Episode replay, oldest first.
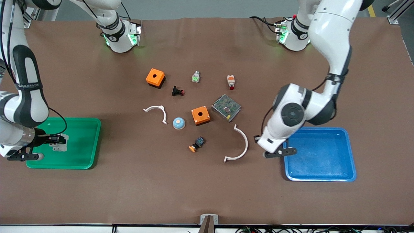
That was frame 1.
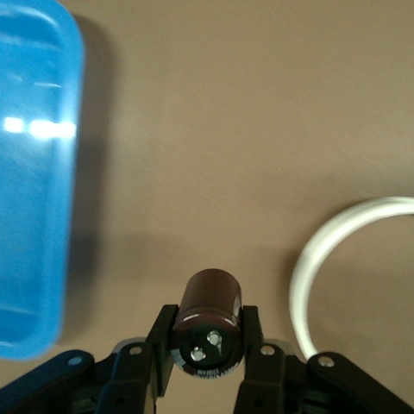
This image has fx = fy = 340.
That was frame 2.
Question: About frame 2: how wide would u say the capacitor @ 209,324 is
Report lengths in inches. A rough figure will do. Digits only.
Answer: 1

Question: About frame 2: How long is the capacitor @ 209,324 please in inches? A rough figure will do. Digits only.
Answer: 2

